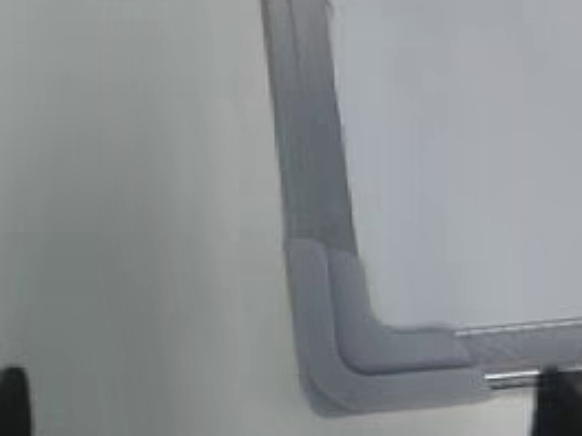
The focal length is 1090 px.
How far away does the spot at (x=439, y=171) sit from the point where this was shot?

Roughly 30.4 cm.

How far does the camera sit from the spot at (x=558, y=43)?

Roughly 31.1 cm.

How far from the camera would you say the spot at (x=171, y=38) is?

Roughly 31.6 cm.

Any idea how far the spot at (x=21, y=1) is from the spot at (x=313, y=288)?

Roughly 12.3 cm.

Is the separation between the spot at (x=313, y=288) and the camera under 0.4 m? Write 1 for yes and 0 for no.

1

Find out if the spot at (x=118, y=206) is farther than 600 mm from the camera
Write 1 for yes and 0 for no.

0

